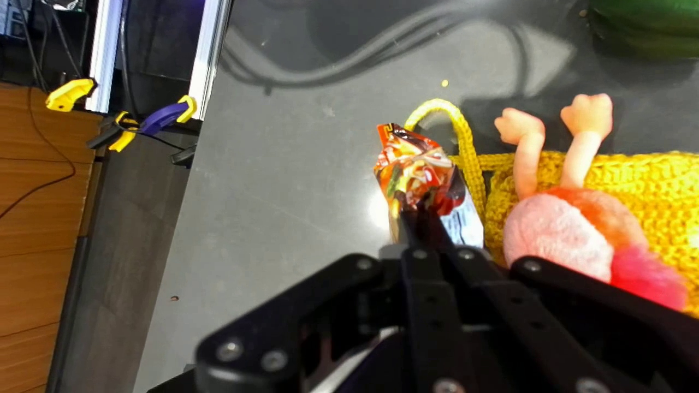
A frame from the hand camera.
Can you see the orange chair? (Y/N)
N
How far into the scene is the spot at pixel column 213, row 52, counting from the camera in millimeters?
~607 mm
Give the pixel coordinates of a pink plush toy.
column 557, row 235
Camera-to-spot at pixel column 345, row 278 range in millimeters?
~112 mm
